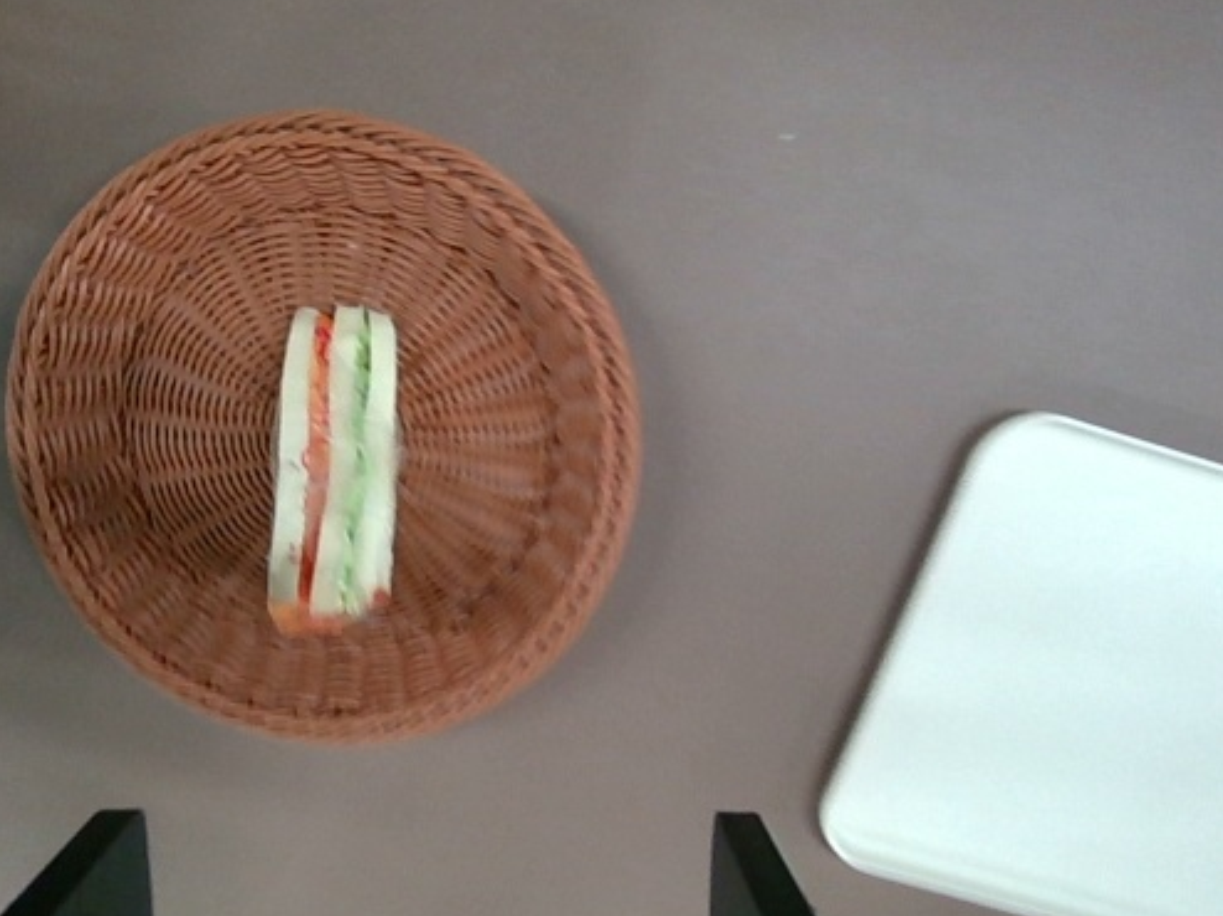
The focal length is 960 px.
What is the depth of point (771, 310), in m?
0.468
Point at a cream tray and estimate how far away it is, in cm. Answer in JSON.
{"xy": [1095, 704], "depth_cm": 50.7}
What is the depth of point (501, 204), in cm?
41.8
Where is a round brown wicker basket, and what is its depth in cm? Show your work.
Location: (134, 308)
Edge pixels: (6, 425), (639, 425)
Apparent size = 639 - 6 = 633 px
True size: about 29.6 cm
Depth = focal length * true size / apparent size = 960 * 29.6 / 633 = 44.9 cm
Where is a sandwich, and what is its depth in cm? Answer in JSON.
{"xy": [335, 503], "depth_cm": 40.3}
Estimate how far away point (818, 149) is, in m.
0.449
